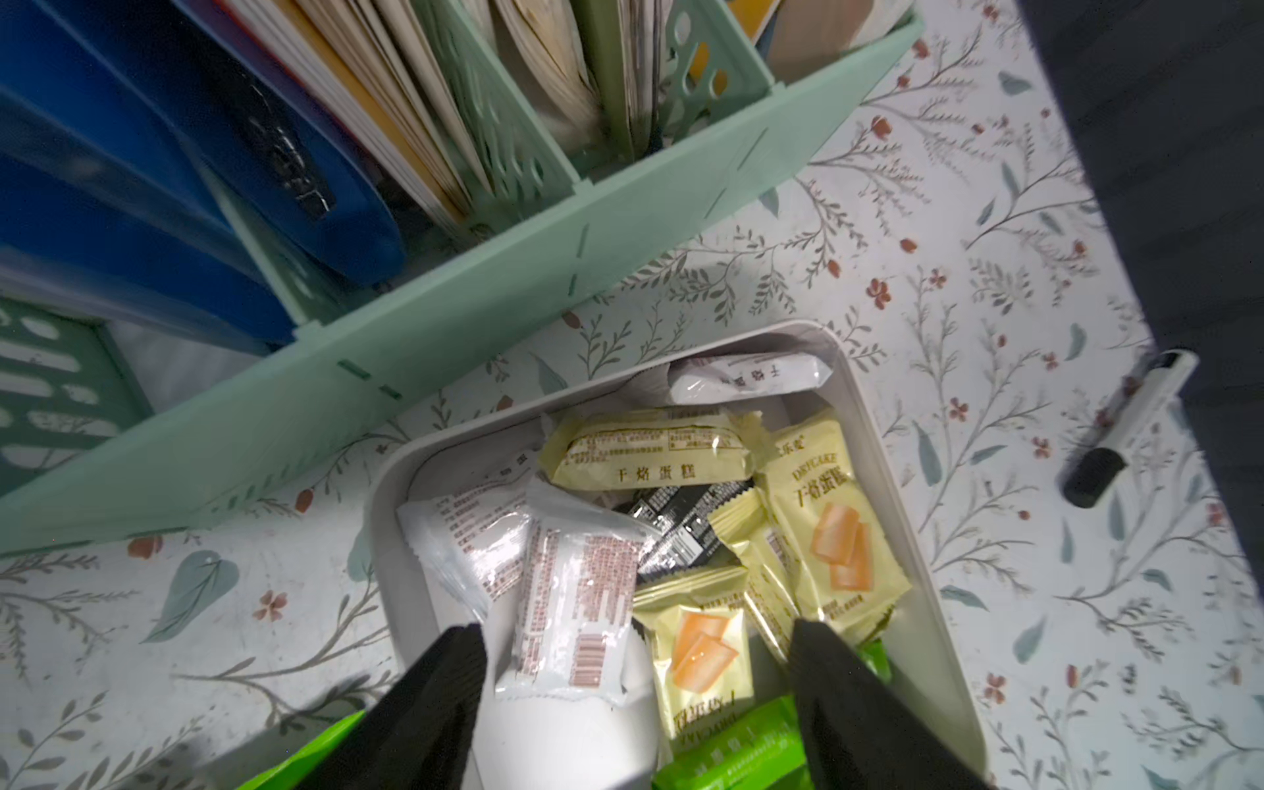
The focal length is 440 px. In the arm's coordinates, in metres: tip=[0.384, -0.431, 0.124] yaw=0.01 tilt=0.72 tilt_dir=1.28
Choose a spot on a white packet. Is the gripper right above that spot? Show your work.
White packet: pixel (574, 615)
Where the gripper would land: (579, 580)
Offset right in the picture ≈ 0.000 m
Offset up in the picture ≈ -0.013 m
Picture right, in the arm's axes = (cos(yaw), sin(yaw)) = (cos(0.01), sin(0.01)) = (1.000, 0.010)
Picture up, in the arm's axes = (-sin(yaw), cos(yaw)) = (-0.010, 1.000)
Move = offset right × picture right + offset up × picture up = 0.000 × (1.000, 0.010) + (-0.013) × (-0.010, 1.000) = (0.000, -0.013) m
Target = tip + move = (0.384, -0.431) + (0.000, -0.013) = (0.384, -0.444) m
Distance to move = √(0.000² + (-0.013)²) = 0.013 m
Lined up (within 0.02 m)? 0.013 < 0.02, so yes
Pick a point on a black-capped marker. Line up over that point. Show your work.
Black-capped marker: pixel (1128, 430)
Where the gripper would land: (579, 580)
Offset right in the picture ≈ 0.338 m
Offset up in the picture ≈ 0.067 m
Picture right, in the arm's axes = (cos(yaw), sin(yaw)) = (cos(0.01), sin(0.01)) = (1.000, 0.010)
Picture up, in the arm's axes = (-sin(yaw), cos(yaw)) = (-0.010, 1.000)
Move = offset right × picture right + offset up × picture up = 0.338 × (1.000, 0.010) + 0.067 × (-0.010, 1.000) = (0.337, 0.070) m
Target = tip + move = (0.384, -0.431) + (0.337, 0.070) = (0.721, -0.361) m
Distance to move = √(0.337² + 0.070²) = 0.344 m
Already lined up (within 0.02 m)? 0.344 ≥ 0.02, so no
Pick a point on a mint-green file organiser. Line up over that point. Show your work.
Mint-green file organiser: pixel (478, 293)
Where the gripper would land: (579, 580)
Offset right in the picture ≈ -0.039 m
Offset up in the picture ≈ 0.085 m
Picture right, in the arm's axes = (cos(yaw), sin(yaw)) = (cos(0.01), sin(0.01)) = (1.000, 0.010)
Picture up, in the arm's axes = (-sin(yaw), cos(yaw)) = (-0.010, 1.000)
Move = offset right × picture right + offset up × picture up = -0.039 × (1.000, 0.010) + 0.085 × (-0.010, 1.000) = (-0.040, 0.085) m
Target = tip + move = (0.384, -0.431) + (-0.040, 0.085) = (0.344, -0.346) m
Distance to move = √((-0.040)² + 0.085²) = 0.094 m
Already lined up (within 0.02 m)? 0.094 ≥ 0.02, so no
